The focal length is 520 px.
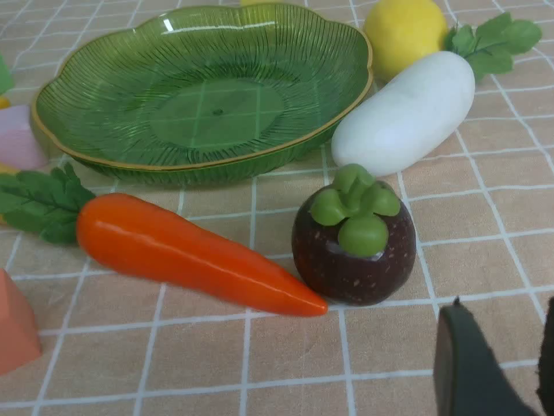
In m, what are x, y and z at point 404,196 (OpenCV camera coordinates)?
(0.080, -0.007, 0.326)

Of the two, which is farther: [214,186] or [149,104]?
[149,104]

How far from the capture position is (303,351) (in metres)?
0.25

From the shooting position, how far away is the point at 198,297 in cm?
28.5

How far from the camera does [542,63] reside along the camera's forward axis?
43.2cm

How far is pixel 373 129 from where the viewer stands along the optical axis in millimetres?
309

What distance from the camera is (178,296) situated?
0.941ft

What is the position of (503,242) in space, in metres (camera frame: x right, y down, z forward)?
(0.127, 0.020, 0.287)

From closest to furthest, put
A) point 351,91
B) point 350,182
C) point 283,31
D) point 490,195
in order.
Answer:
point 350,182 < point 490,195 < point 351,91 < point 283,31

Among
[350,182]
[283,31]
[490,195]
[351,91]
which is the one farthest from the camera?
[283,31]

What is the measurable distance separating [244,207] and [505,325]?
0.17 meters

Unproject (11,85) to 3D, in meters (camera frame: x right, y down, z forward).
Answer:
(-0.243, -0.112, 0.498)

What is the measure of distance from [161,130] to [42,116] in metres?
0.08

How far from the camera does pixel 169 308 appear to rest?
28.1 cm

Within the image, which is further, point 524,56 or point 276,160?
point 524,56

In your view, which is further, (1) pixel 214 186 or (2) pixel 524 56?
(2) pixel 524 56

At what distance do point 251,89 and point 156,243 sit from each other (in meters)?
0.21

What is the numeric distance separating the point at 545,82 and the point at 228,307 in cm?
31.2

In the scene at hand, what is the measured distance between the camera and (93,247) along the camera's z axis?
28.7 centimetres

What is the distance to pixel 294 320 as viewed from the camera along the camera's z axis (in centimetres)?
26.6

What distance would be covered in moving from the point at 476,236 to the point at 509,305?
0.05 metres

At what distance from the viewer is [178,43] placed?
1.554ft

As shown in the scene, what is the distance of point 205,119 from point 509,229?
0.24 m
